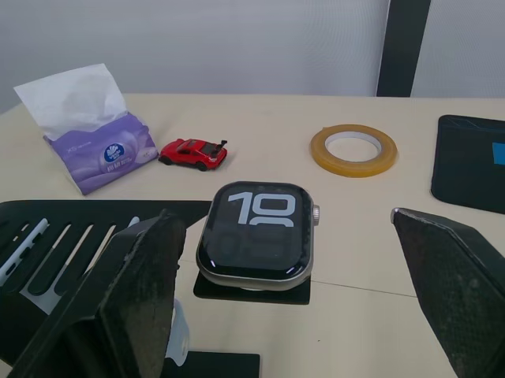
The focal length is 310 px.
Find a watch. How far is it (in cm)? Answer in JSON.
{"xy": [256, 242], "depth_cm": 9.9}
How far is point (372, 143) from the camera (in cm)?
42.0
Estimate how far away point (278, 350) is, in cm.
23.5
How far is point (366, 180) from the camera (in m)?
0.369
